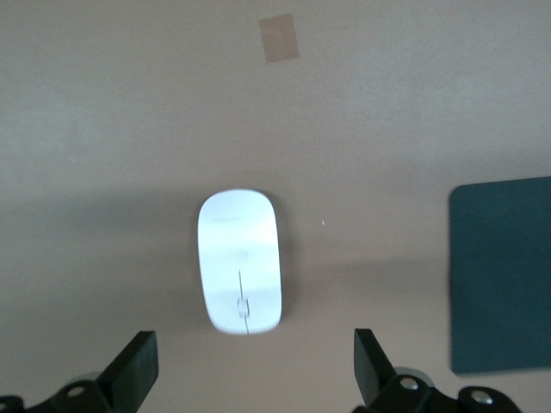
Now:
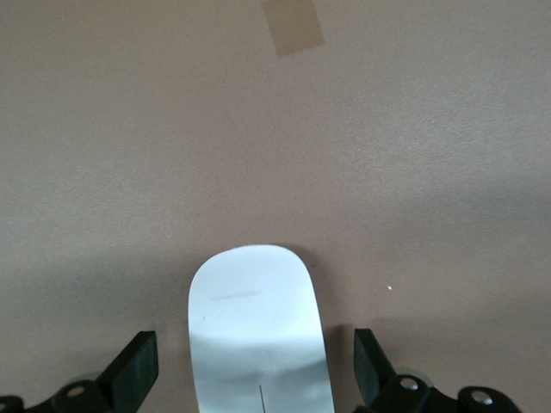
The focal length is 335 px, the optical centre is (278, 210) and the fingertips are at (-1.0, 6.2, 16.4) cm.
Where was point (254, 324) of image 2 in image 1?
[237, 237]
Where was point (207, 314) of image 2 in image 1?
[209, 229]
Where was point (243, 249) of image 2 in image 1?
[233, 192]
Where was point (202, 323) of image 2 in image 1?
[206, 234]
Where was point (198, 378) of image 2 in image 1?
[202, 264]
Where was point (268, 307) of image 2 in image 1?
[246, 228]
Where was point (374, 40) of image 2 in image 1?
[332, 58]
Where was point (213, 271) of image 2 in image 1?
[213, 205]
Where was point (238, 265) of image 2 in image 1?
[229, 202]
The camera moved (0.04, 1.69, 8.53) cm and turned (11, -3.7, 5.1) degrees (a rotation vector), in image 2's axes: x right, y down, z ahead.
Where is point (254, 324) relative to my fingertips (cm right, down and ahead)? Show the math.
Match in image 1: (237, 237)
Lens distortion: small
With the camera's turn undone = (237, 237) rotated by (-11, 3.7, -5.1) degrees = (263, 306)
Parallax in y = 306 − 324 = -18 px
Pixels from centre = 306 − 210 = 96 px
Depth = (focal length × move down − pixels from centre × move ahead) ÷ parallax = (335 × 1.69 − 96 × 8.53) ÷ (-18) = (566.15 − 818.88) ÷ (-18) = -252.73 ÷ (-18) = 14.0 cm
Right of the camera = (x − centre x) × depth ÷ focal length = (254 − 278) × 14.0 ÷ 335 = -1.0 cm
Down from the camera = (y − centre y) × depth ÷ focal length = (324 − 210) × 14.0 ÷ 335 = 4.8 cm
Offset = (right, down, depth) − fingertips = (-1.0, 4.8, 14.0) − (-1.0, 6.2, 16.4) = (0.0, -1.4, -2.4) cm
Between the fingers? maybe
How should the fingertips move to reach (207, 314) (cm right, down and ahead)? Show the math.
Match in image 1: (209, 229)
Lens distortion: small
With the camera's turn undone = (209, 229) rotated by (-11, 3.7, -5.1) degrees = (234, 300)
Parallax in x = 234 − 207 = 27 px
Pixels from centre = 234 − 278 = -44 px
Depth = (focal length × move right − pixels from centre × move ahead) ÷ parallax = (335 × 0.04 − (-44) × 8.53) ÷ 27 = (13.4 − (-375.32)) ÷ 27 = 388.72 ÷ 27 = 14.4 cm
Right of the camera = (x − centre x) × depth ÷ focal length = (207 − 278) × 14.4 ÷ 335 = -3.1 cm
Down from the camera = (y − centre y) × depth ÷ focal length = (314 − 210) × 14.4 ÷ 335 = 4.5 cm
Offset = (right, down, depth) − fingertips = (-3.1, 4.5, 14.4) − (-1.0, 6.2, 16.4) = (-2.1, -1.7, -2.0) cm
Between the fingers? no
